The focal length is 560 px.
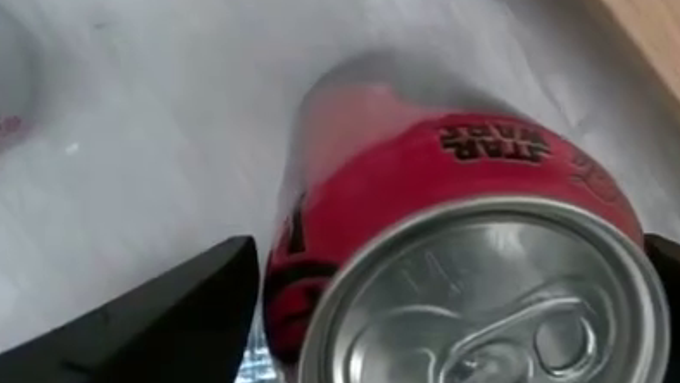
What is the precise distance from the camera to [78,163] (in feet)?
0.65

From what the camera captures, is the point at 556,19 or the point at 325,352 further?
the point at 556,19

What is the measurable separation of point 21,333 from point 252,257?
0.521ft

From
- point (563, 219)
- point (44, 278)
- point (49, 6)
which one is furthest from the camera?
point (44, 278)

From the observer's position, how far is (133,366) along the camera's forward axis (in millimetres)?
66

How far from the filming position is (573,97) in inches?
7.63

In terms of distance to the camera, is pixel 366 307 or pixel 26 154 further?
pixel 26 154

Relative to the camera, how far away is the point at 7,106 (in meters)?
0.17

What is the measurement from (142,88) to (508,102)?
0.12 metres

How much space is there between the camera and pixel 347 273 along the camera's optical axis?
0.08m

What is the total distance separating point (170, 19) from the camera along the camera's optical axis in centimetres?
18.3

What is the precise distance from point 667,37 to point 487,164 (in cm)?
10.1

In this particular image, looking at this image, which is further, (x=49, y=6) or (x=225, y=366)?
(x=49, y=6)

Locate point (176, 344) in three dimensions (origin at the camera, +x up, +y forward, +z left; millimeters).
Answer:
(-20, 75, 21)

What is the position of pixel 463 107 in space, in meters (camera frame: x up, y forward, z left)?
(0.029, 0.194, -0.044)

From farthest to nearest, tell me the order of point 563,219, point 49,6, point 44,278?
point 44,278, point 49,6, point 563,219

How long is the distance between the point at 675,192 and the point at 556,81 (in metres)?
0.07

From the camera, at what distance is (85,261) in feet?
0.69

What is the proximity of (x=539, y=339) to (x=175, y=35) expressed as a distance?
0.491 ft

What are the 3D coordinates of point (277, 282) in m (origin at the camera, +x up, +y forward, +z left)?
(-0.014, 0.090, 0.010)

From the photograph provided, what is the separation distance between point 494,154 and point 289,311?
39 mm

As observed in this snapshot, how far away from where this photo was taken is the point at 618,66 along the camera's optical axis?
0.19 m

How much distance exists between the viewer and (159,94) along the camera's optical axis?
19.0cm
